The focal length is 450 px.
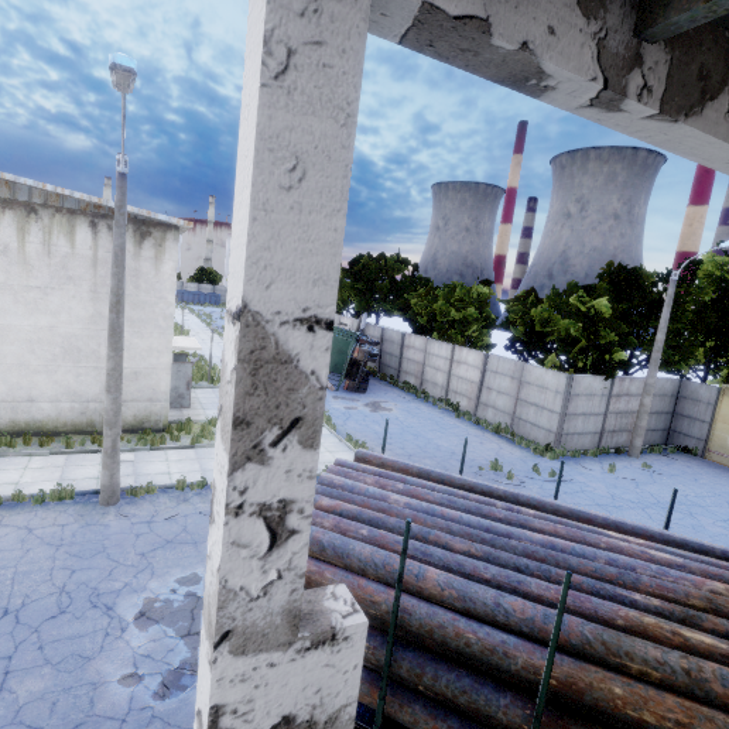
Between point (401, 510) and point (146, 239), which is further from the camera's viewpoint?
point (146, 239)

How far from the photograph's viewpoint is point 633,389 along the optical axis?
76.9 feet

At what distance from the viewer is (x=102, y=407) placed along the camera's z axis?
16275 mm

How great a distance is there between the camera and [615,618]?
15.1ft

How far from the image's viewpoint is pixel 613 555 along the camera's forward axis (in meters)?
5.70

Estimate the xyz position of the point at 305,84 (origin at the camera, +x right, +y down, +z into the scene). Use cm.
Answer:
(-22, -101, 161)

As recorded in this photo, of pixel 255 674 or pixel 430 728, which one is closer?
pixel 255 674

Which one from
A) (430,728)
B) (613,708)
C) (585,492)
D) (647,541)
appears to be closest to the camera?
(613,708)

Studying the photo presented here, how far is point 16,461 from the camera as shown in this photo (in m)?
13.5

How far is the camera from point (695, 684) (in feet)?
13.2

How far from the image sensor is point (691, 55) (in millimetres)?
2512

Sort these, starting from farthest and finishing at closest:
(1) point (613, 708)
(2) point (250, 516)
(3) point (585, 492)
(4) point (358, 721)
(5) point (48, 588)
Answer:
(3) point (585, 492) > (5) point (48, 588) > (4) point (358, 721) > (1) point (613, 708) > (2) point (250, 516)

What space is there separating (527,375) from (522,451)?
4.09 meters

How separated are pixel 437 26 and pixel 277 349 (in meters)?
1.50

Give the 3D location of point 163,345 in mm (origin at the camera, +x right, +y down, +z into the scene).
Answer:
(-7714, -721, 16824)

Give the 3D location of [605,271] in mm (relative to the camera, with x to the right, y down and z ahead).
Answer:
(13625, -5274, 26466)

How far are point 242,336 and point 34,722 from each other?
7977 mm

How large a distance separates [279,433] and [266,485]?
23cm

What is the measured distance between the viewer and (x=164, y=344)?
55.3 feet

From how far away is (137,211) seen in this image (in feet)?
49.3

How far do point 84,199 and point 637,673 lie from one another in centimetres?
1757

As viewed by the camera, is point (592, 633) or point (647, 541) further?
point (647, 541)

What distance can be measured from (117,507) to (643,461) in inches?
883
